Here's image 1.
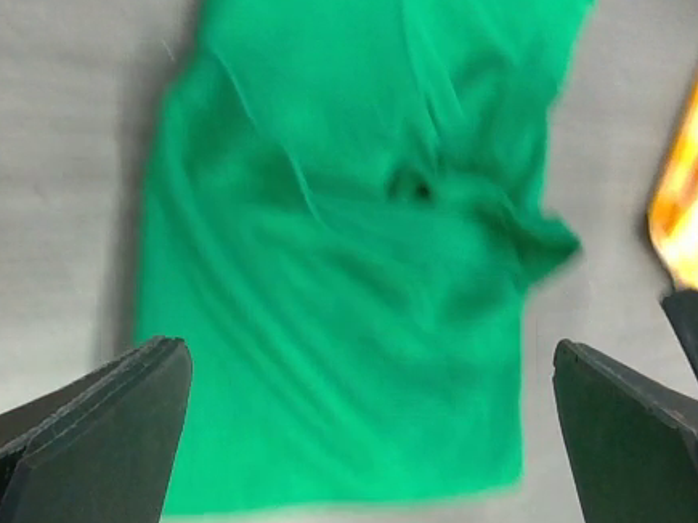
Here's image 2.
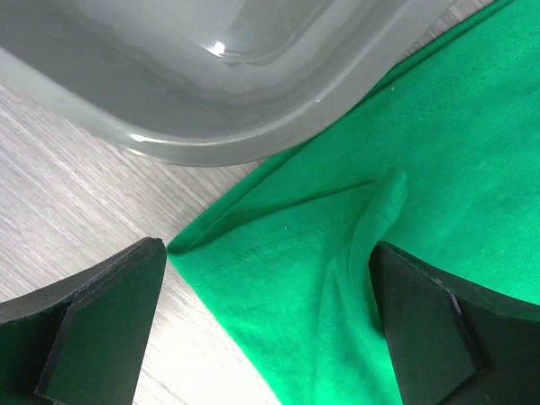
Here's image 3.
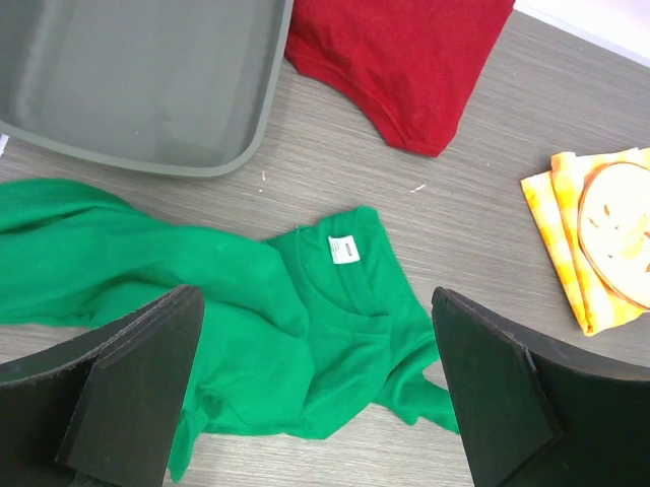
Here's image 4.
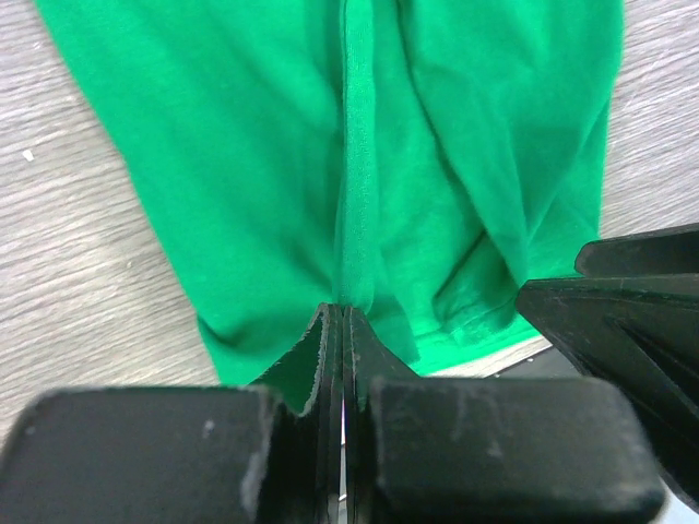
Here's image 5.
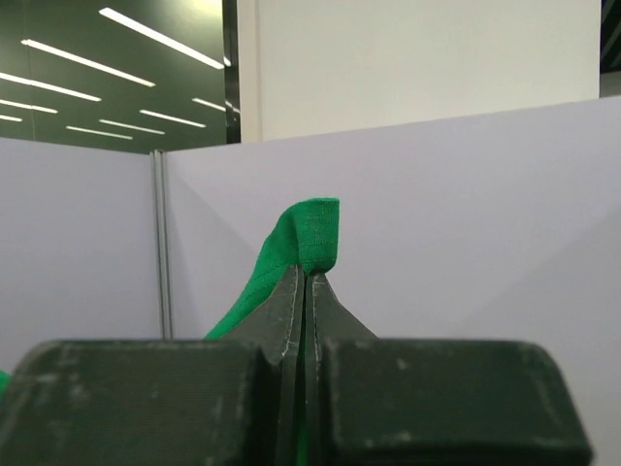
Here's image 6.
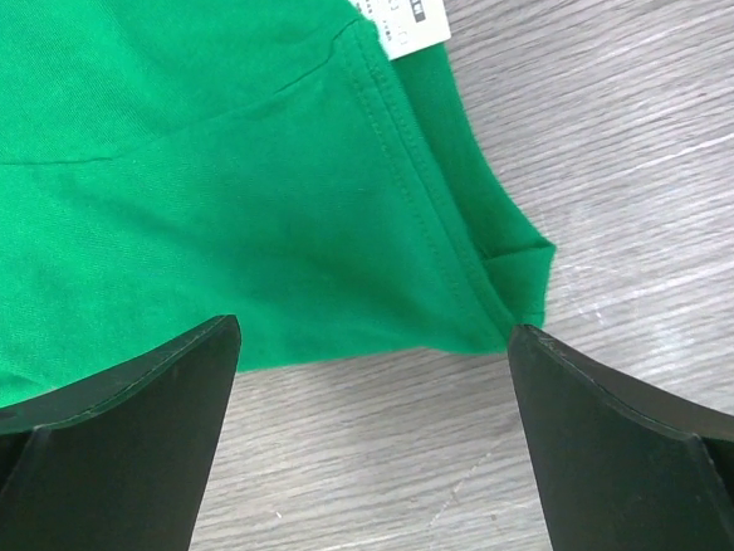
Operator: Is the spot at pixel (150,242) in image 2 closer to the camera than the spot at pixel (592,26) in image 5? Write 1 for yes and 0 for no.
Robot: 1
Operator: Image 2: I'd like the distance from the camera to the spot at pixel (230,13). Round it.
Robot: around 14 centimeters
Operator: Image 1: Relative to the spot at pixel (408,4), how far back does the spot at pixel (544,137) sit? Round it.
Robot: around 5 centimeters
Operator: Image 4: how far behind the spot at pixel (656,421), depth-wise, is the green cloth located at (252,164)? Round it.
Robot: around 3 centimeters
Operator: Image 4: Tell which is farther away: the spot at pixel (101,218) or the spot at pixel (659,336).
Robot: the spot at pixel (101,218)
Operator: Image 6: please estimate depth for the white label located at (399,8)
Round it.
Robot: around 16 centimeters
